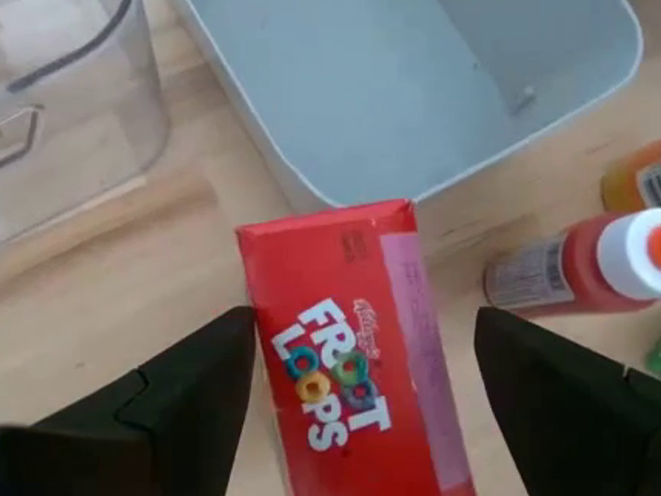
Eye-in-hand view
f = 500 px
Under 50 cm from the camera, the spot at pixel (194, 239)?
yes
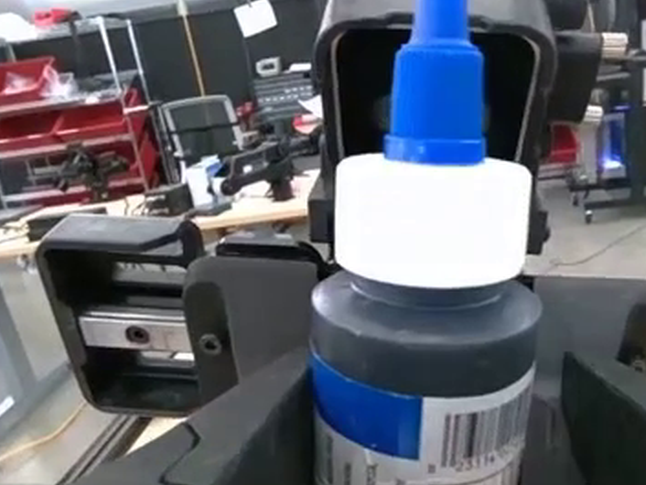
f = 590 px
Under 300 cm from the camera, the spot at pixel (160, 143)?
no
